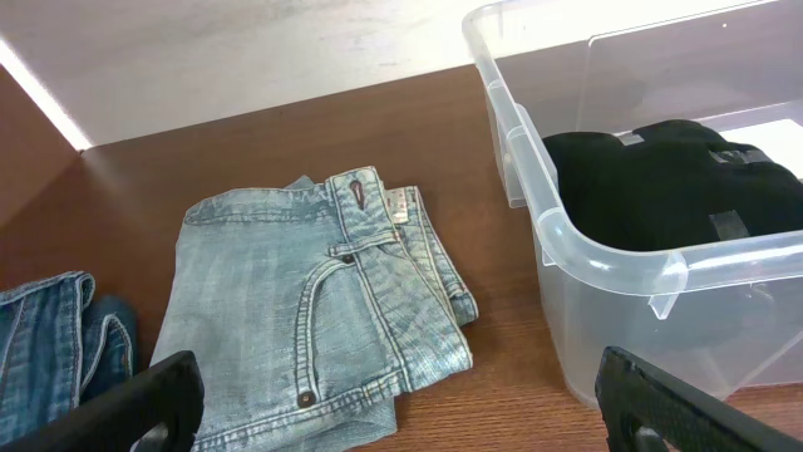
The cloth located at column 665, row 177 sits 23.1 cm from the camera.
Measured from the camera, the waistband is 33.8 cm away.
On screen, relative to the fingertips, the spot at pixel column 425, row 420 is lower.
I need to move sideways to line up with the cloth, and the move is 15.1 cm right.
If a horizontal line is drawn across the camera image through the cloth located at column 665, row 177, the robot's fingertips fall below it.
